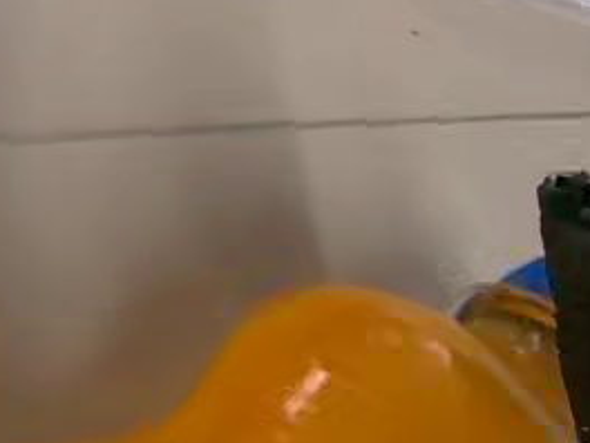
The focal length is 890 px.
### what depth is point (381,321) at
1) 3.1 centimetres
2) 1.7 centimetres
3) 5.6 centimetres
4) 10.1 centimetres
4

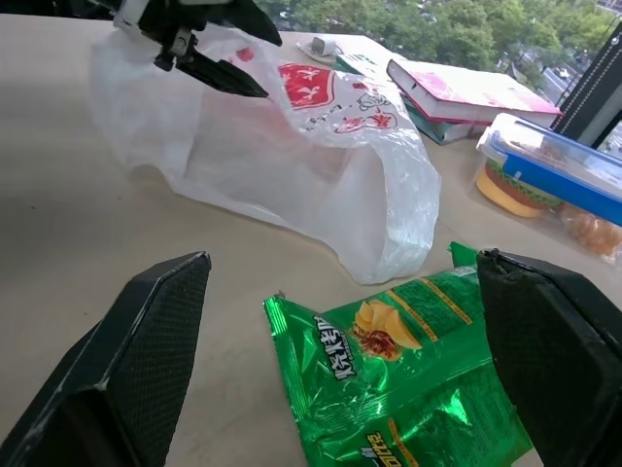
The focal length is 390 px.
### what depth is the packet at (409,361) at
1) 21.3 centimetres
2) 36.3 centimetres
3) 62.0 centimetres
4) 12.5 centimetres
1

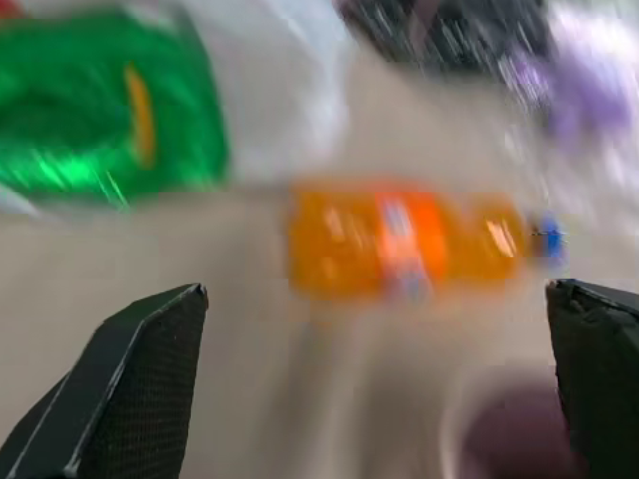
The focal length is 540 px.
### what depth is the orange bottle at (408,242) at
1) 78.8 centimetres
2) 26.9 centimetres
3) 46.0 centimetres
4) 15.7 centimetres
2

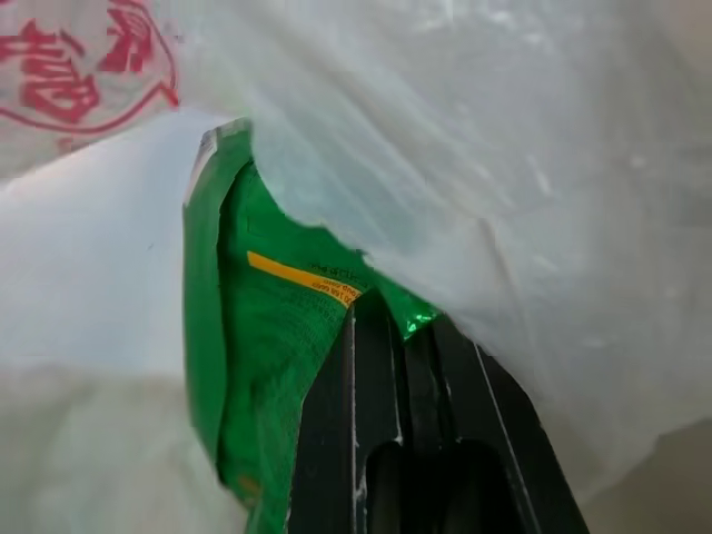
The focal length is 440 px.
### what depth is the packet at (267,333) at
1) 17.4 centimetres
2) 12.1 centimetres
2

